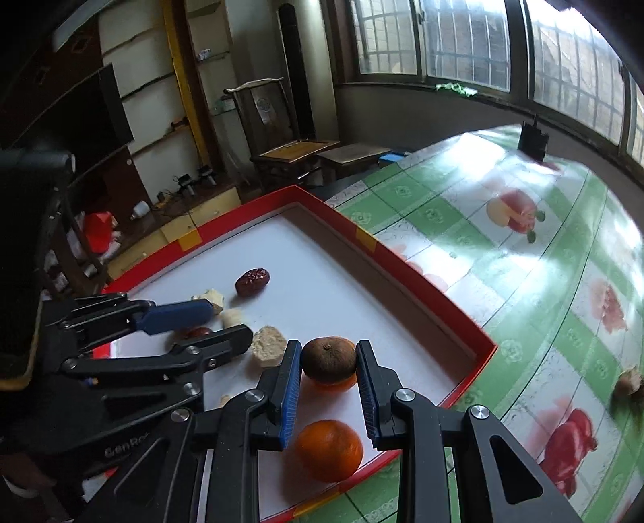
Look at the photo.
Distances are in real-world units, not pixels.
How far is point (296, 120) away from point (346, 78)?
approx 57 centimetres

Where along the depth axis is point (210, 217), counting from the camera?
About 147 centimetres from the camera.

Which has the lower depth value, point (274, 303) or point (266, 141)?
Should be point (274, 303).

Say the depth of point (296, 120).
The depth is 148 centimetres.

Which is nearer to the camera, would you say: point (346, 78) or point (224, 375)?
Pretty sure it's point (224, 375).

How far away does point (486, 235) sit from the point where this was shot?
Roughly 23 centimetres from the viewpoint.

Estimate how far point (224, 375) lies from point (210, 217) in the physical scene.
approx 157 centimetres

